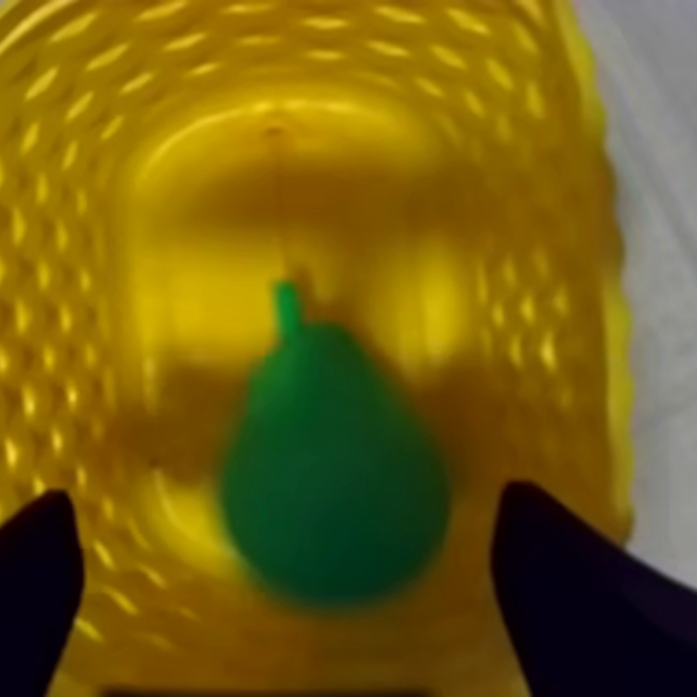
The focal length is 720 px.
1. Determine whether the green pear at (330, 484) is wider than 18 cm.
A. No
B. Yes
A. No
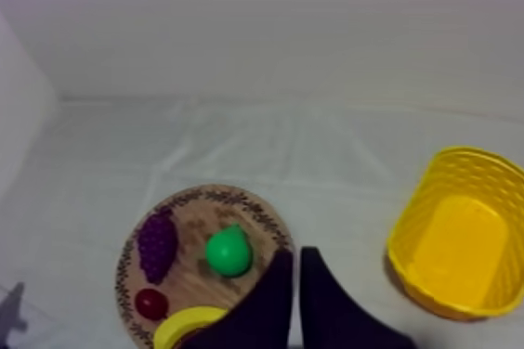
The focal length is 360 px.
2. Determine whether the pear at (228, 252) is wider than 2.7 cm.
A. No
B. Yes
B. Yes
